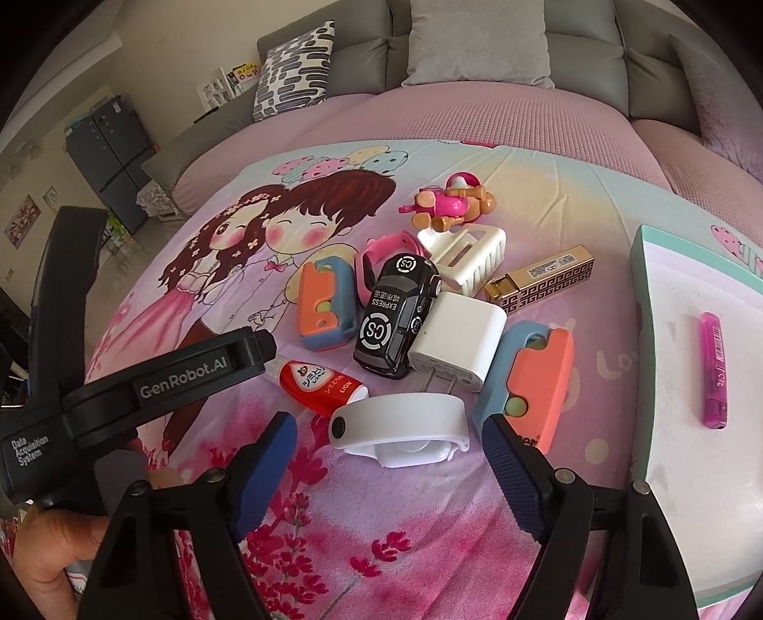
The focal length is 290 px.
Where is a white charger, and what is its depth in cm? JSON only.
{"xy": [457, 341], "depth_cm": 14.5}
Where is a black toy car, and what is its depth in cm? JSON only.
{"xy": [409, 283], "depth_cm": 16.0}
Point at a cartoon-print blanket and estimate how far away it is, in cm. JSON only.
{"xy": [356, 539], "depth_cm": 12.3}
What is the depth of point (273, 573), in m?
0.116
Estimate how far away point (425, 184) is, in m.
0.261
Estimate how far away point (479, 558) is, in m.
0.105
